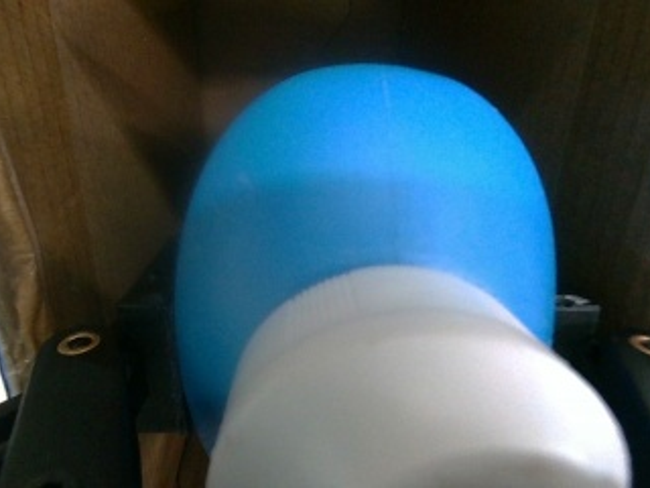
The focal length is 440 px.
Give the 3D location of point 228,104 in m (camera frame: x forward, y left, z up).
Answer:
(0.211, 0.047, 0.068)

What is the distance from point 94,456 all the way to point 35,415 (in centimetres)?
1.4

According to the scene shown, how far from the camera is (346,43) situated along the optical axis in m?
0.208

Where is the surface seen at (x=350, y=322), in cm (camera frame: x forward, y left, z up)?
(6.2, -0.3, -1.1)

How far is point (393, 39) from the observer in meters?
0.209

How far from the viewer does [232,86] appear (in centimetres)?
20.9

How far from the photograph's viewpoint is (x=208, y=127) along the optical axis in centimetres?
21.1

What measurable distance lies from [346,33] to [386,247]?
0.538ft

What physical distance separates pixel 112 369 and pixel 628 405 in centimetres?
8.6

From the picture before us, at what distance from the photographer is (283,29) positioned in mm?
203

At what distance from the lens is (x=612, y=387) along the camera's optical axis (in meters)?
0.080

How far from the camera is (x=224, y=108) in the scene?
0.694 ft

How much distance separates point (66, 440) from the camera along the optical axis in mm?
61

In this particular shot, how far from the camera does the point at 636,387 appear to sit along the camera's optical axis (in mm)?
74

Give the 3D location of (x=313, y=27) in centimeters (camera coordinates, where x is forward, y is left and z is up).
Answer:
(20.4, 0.6, 10.0)
